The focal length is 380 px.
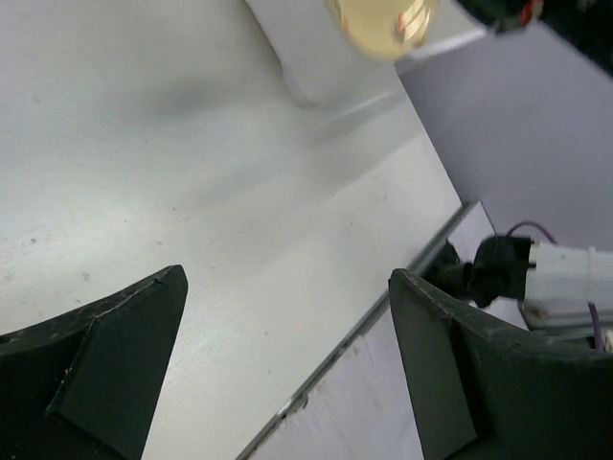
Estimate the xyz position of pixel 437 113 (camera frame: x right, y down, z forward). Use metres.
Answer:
(0.281, -0.244, 0.761)

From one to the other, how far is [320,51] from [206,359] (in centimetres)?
36.1

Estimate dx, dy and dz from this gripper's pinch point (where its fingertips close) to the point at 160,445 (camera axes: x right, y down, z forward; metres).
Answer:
(-0.105, 0.152, 0.147)

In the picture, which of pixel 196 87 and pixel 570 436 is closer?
pixel 570 436

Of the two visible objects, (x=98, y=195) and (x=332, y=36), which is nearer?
(x=98, y=195)

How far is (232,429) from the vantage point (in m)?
0.336

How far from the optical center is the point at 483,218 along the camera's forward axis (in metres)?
0.782

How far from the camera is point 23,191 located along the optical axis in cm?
28.2

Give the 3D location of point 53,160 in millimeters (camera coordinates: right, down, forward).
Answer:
(-198, -59, 300)

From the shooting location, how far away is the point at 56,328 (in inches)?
3.35

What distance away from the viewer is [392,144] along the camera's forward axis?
2.088 ft

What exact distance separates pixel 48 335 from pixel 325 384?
14.65 inches

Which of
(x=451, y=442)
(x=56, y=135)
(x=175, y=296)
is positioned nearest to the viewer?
(x=451, y=442)

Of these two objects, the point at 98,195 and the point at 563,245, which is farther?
the point at 563,245

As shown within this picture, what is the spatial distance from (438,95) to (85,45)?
0.630 meters

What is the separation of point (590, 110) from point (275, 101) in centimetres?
53.0

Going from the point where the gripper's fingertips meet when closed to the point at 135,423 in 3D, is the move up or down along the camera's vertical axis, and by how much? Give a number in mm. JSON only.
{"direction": "down", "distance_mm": 38}

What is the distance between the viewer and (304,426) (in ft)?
1.255

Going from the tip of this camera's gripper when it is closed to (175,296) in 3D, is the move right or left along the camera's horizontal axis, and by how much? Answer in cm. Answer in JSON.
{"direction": "left", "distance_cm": 4.1}

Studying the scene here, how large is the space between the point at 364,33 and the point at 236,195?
0.218 m

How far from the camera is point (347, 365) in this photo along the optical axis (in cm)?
44.1

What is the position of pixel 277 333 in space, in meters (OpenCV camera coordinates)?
(-0.023, 0.104, 0.393)

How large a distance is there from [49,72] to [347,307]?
1.267 ft

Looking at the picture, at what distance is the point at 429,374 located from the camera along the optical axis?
0.342 ft

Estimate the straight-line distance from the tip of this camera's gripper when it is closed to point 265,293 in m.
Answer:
0.254

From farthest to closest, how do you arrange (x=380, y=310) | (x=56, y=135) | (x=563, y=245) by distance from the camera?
(x=563, y=245), (x=380, y=310), (x=56, y=135)

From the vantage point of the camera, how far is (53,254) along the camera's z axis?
284 millimetres
